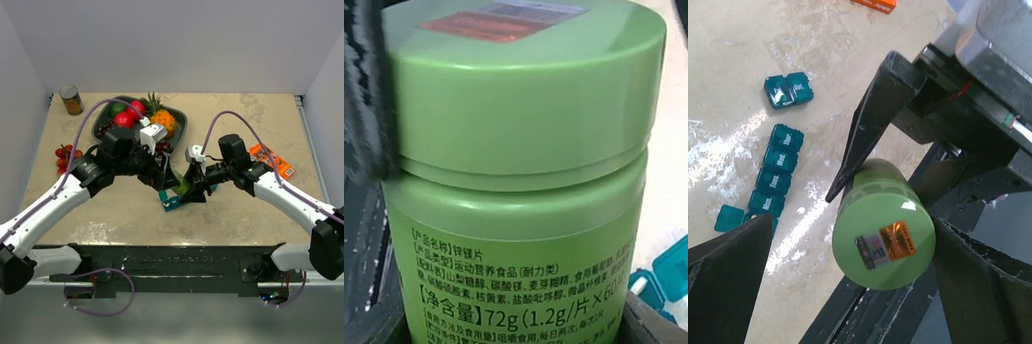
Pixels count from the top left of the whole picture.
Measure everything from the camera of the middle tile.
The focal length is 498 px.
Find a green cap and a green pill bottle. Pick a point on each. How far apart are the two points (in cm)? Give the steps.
Green cap: at (522, 72), depth ≈ 6.0 cm
Green pill bottle: at (516, 285), depth ≈ 8.1 cm
Difference across the image ≈ 2.8 cm
Depth difference = 8.1 - 6.0 = 2.1 cm
Straight-line distance = √(difference across the image² + depth difference²) = √(2.8² + 2.1²) = 3.5 cm
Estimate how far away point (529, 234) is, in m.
0.07
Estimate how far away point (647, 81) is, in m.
0.07
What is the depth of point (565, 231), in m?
0.08
